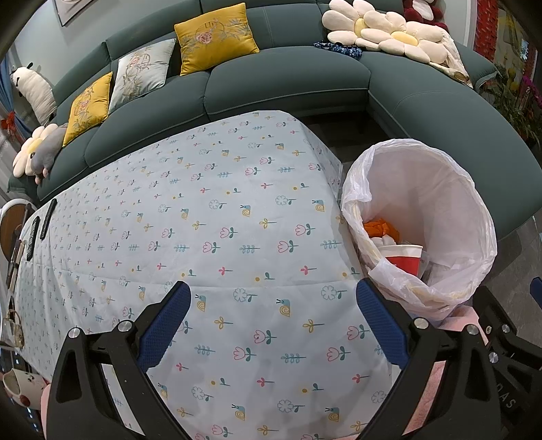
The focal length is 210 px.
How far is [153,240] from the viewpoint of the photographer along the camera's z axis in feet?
0.941

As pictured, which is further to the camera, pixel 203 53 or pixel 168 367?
pixel 203 53

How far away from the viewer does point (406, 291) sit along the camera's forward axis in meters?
0.174

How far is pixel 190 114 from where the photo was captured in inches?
28.47

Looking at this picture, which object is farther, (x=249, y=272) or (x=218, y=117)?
(x=218, y=117)

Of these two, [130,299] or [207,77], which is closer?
[130,299]

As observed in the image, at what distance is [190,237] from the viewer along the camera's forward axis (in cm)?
27.9

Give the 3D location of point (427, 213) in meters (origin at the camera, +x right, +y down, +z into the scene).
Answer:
(0.317, -0.013, 0.341)

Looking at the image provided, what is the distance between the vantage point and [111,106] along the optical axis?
82.4 cm

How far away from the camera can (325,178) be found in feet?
0.991

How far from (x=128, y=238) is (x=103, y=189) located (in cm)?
21.9

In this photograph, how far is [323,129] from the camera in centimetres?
104.2

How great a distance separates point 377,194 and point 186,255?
34.7cm

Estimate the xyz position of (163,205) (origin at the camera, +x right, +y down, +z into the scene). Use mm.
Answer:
(-180, -23, 319)

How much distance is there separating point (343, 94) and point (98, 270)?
96.7 cm

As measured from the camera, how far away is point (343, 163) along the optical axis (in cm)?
90.2

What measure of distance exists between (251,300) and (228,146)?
0.275m

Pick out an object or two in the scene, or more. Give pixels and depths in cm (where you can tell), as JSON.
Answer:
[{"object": "green sofa", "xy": [288, 80], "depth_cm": 67.9}, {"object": "mug", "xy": [21, 384]}, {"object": "flower-patterned tablecloth", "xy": [209, 217], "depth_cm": 29.2}]
